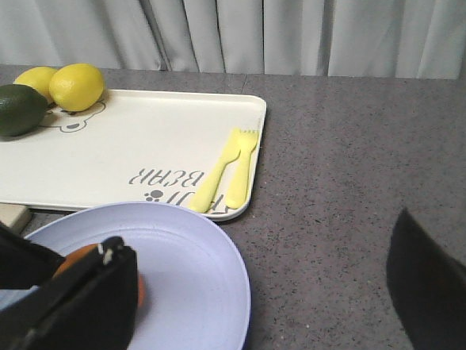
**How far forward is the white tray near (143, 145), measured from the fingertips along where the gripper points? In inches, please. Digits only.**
15.3

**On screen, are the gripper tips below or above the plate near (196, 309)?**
above

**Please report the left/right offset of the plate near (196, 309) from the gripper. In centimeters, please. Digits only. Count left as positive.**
+4.9

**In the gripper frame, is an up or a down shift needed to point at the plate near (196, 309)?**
down

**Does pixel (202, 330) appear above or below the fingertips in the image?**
below

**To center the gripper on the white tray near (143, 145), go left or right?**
left

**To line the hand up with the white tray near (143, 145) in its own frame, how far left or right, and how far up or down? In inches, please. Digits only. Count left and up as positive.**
[+5.8, -3.9]

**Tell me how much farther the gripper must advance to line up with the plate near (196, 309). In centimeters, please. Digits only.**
15.7

